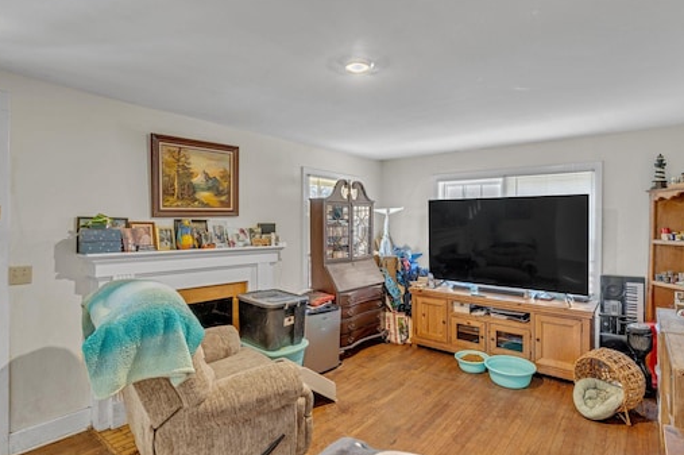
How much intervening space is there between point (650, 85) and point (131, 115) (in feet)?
12.1

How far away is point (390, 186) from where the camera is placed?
5.39m

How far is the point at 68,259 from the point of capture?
106 inches

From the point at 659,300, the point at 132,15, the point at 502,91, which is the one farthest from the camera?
the point at 659,300

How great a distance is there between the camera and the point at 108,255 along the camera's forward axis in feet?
8.90

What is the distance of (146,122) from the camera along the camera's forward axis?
308cm

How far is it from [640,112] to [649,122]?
1.38 feet

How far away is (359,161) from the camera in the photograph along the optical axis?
5.15m

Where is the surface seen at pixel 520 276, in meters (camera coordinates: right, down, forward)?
(1.83, 0.49, 3.71)

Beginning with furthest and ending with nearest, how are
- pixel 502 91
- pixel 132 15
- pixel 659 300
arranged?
pixel 659 300 → pixel 502 91 → pixel 132 15

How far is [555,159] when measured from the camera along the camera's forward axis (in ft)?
12.8

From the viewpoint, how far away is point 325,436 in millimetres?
2601

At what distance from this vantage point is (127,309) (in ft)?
5.54

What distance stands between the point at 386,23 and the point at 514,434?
2.71m

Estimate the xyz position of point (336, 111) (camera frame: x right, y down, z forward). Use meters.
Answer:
(-0.03, -0.94, 3.04)

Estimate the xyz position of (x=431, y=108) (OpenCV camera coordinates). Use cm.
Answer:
(71, -94, 290)

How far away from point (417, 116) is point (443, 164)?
1.81 metres

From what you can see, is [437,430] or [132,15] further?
[437,430]

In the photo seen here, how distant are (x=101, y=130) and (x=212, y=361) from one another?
6.09 ft

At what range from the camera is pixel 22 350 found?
2551 millimetres

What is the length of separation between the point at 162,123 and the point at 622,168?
14.0 ft

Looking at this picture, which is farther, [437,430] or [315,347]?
[315,347]
